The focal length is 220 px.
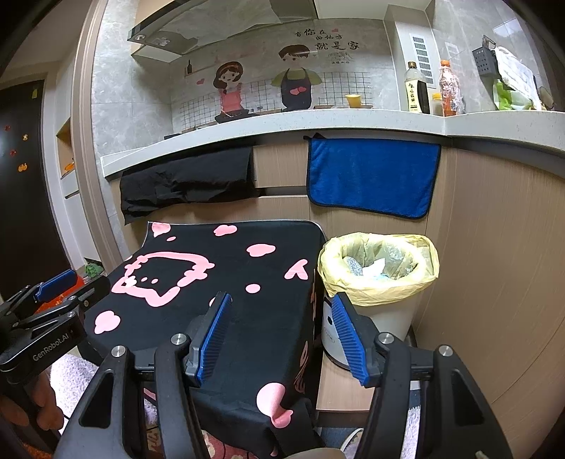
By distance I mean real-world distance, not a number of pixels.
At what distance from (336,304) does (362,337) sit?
33mm

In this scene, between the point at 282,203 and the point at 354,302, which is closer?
the point at 354,302

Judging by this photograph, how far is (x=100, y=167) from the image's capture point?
733 mm

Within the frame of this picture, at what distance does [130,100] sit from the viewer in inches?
31.85

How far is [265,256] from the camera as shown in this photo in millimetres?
519

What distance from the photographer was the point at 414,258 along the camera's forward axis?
1.392 feet

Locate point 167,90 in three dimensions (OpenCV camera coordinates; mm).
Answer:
(-762, -1001, 1057)

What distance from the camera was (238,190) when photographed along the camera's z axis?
0.631m

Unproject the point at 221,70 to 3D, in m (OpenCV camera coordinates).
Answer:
(-0.354, -1.008, 0.971)

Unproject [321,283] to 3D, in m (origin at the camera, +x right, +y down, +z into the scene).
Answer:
(0.090, 0.099, 0.475)

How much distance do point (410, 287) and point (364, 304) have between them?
9.3 cm

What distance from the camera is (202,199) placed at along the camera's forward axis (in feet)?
2.153

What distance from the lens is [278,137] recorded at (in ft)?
1.851

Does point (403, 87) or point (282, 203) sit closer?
point (282, 203)

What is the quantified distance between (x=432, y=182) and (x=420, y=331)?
20.07 inches

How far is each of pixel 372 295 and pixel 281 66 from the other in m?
1.182

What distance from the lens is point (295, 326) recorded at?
327 mm

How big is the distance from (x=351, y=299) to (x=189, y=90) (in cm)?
145.8

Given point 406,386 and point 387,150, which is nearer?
point 406,386

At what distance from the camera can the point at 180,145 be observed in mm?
615

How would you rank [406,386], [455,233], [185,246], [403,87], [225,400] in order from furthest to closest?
1. [403,87]
2. [185,246]
3. [455,233]
4. [225,400]
5. [406,386]

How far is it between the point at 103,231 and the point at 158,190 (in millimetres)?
439

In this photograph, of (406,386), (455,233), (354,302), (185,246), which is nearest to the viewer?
(406,386)
